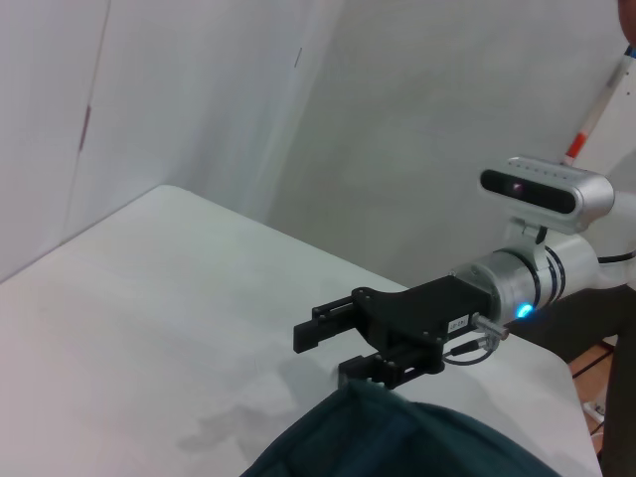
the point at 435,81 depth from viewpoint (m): 1.63
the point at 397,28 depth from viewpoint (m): 1.58
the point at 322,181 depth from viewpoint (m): 1.78
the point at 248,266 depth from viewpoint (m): 0.71
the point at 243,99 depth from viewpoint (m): 1.01
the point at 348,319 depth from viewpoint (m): 0.45
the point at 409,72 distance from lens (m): 1.62
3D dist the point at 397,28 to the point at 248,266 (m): 1.09
